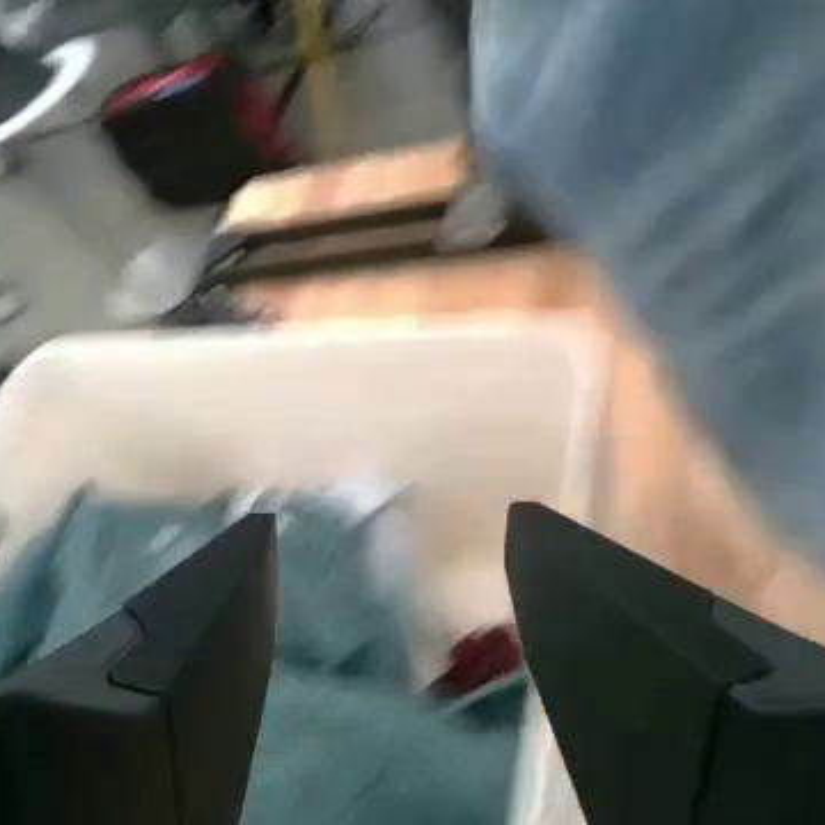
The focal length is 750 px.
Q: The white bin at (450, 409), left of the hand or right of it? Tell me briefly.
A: From what I can see, right.
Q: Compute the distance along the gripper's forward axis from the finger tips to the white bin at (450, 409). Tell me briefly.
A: 26.3 centimeters.
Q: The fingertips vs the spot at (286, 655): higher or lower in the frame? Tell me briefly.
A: In the frame, the fingertips appear higher than the spot at (286, 655).
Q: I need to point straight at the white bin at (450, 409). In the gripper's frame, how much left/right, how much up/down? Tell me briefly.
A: Go 5.2 centimeters to the right and 6.9 centimeters down.
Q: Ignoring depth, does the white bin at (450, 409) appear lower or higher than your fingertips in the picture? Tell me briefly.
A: The white bin at (450, 409) is higher in the picture.
